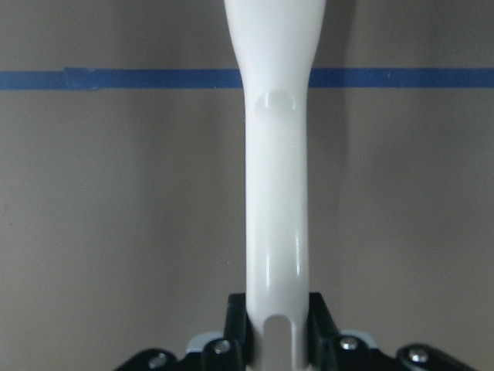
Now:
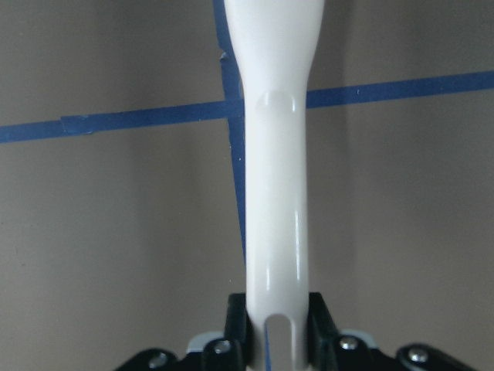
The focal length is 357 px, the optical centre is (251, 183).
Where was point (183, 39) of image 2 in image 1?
out of view
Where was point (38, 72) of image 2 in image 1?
[44, 15]
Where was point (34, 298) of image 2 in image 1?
[20, 261]
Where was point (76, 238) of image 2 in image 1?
[69, 201]
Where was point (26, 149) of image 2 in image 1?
[24, 100]
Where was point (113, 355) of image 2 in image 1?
[98, 328]
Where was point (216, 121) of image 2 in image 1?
[231, 91]
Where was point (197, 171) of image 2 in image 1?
[207, 143]
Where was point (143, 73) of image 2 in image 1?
[159, 29]
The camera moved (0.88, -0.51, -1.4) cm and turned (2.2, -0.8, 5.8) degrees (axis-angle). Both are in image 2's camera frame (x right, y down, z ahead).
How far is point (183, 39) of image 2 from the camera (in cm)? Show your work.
Match in image 1: out of view, so can't triangulate
Depth by eye: about 19.5 cm
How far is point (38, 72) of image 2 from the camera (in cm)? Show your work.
Match in image 1: (44, 15)
Lens distortion: small
Corrected for the turn = (44, 15) rotated by (-2.2, 0.8, -5.8) degrees = (39, 54)
Parallax in y = 54 - 72 = -18 px
Pixels from centre = 54 - 183 = -129 px
Depth = (focal length * move down - pixels from centre * move ahead) / parallax = (357 * (-0.51) - (-129) * (-1.4)) / (-18) = (-182.07 - 180.6) / (-18) = -362.67 / (-18) = 20.1 cm
